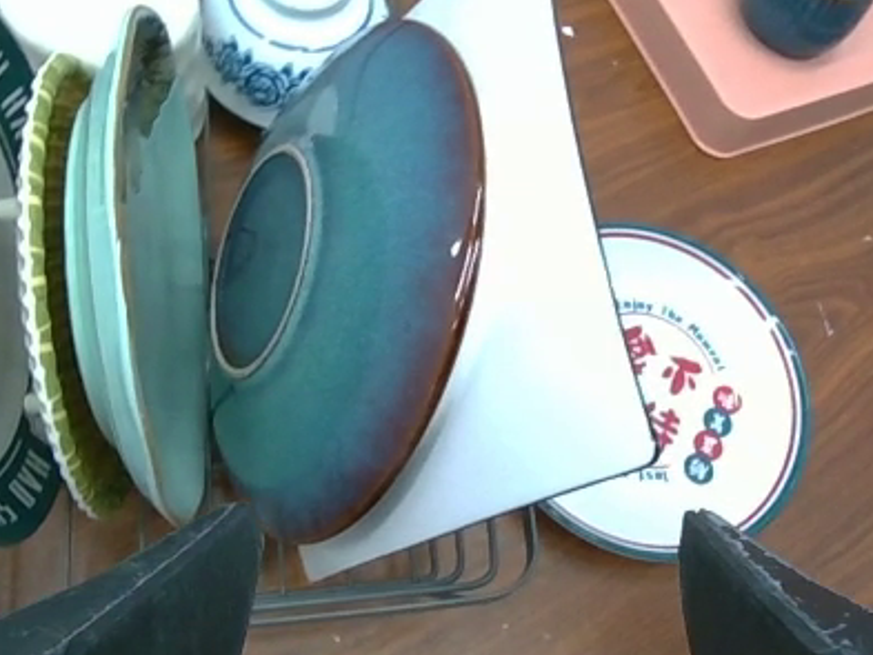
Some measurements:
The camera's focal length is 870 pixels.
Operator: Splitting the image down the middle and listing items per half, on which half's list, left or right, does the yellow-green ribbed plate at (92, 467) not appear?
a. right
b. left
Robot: a
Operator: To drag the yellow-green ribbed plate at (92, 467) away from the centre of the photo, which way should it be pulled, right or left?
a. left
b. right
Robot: a
